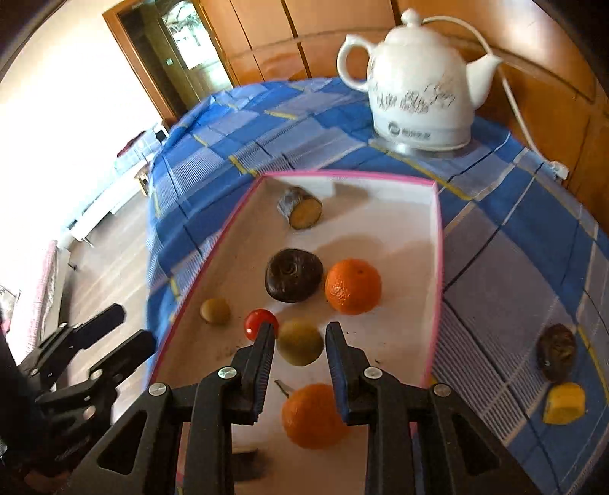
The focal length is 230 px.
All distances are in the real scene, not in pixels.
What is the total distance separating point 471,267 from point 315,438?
0.559 ft

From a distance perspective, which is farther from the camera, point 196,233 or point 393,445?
point 196,233

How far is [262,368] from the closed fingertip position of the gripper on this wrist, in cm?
4.7

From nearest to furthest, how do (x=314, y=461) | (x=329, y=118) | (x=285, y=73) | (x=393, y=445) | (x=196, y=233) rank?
(x=393, y=445)
(x=314, y=461)
(x=196, y=233)
(x=329, y=118)
(x=285, y=73)

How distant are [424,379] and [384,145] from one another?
282 millimetres

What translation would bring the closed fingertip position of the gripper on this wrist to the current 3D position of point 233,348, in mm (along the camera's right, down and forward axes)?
(-55, 30, 47)

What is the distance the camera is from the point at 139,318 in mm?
953

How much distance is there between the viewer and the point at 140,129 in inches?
68.59

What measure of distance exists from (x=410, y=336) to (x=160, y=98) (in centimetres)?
270.9

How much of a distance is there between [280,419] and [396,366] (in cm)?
8.7

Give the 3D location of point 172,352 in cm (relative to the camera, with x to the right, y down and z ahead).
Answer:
(-10.8, 7.3, 16.9)

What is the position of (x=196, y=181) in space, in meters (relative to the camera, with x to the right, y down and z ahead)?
(-0.178, -0.145, 0.357)

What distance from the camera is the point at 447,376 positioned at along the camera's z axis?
4.86 inches

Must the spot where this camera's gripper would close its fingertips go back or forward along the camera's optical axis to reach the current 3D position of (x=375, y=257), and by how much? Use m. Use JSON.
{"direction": "forward", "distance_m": 0.057}

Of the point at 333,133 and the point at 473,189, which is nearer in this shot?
the point at 473,189

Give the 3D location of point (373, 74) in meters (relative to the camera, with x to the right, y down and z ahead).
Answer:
(0.091, -0.235, 0.205)

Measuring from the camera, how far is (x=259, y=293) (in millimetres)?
198

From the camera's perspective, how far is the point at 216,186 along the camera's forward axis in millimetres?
314

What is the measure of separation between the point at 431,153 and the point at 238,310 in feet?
0.93

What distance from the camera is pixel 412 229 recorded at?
18.9 centimetres

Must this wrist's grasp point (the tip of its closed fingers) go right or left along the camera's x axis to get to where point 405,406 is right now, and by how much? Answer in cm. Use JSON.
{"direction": "right", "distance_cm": 3.2}

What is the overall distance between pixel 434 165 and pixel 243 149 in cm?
28.2

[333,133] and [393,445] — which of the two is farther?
[333,133]

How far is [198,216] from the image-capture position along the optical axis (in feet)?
0.85

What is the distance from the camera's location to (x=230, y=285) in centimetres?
21.1

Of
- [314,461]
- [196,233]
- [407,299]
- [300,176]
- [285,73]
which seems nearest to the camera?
[314,461]

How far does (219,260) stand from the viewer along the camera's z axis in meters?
0.21
